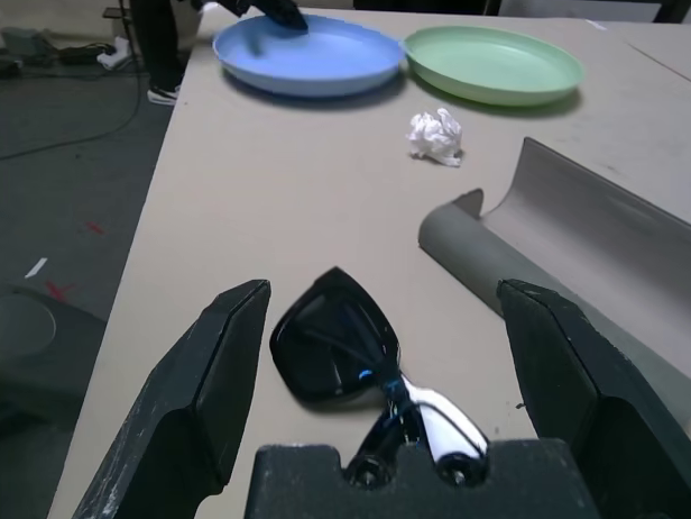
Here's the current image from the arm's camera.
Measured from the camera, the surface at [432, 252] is 26.0 cm away.
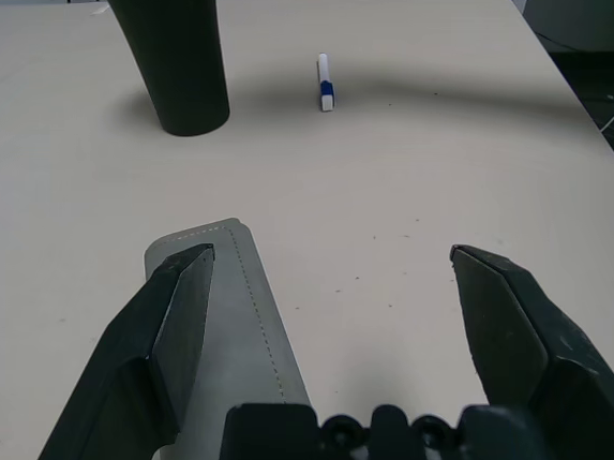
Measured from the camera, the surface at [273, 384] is 16.1 cm away.
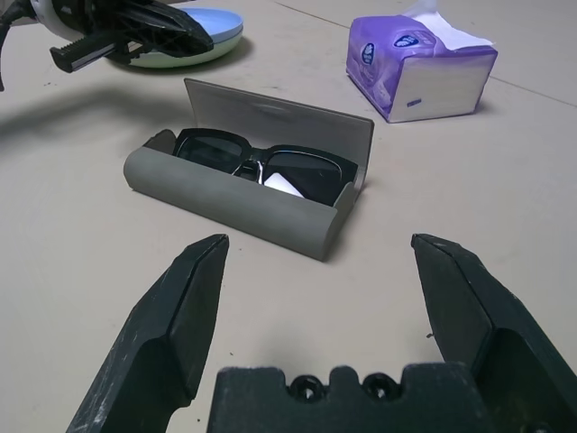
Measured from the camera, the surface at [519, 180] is 26.7 cm away.
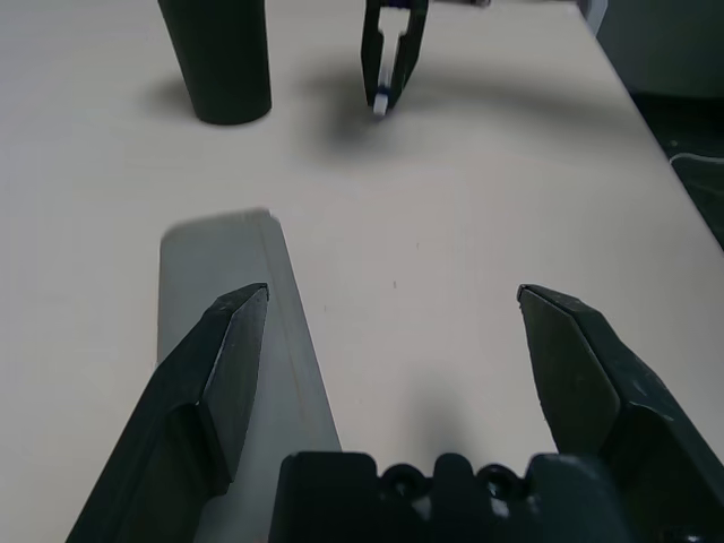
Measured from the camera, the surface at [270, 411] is 14.3 cm away.
